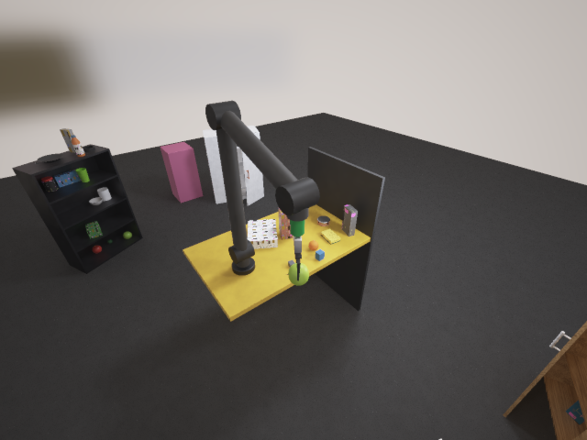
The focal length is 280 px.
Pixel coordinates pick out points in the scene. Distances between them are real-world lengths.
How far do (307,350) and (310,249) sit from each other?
71.3 centimetres

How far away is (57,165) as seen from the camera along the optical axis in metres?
2.077

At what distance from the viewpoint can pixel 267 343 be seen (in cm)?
191.2

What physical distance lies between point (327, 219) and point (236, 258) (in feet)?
2.306

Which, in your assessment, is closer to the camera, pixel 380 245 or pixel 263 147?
pixel 263 147

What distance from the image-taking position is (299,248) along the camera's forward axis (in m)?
0.950

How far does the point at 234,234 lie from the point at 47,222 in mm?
1901

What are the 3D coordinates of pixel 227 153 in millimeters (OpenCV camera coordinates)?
(-266, -266, 1139)

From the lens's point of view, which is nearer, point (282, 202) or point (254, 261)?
point (282, 202)

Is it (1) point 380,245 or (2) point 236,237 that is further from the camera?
(1) point 380,245

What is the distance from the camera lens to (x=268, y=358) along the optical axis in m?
1.821

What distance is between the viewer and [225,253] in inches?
64.44

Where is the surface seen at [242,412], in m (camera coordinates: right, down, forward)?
(-0.280, 1.058, 1.568)

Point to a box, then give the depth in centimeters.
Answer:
[349, 220], 170.4 centimeters

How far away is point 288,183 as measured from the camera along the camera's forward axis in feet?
2.800

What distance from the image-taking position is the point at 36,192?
6.743 ft

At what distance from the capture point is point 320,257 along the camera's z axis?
1.564m

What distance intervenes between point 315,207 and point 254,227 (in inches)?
20.45
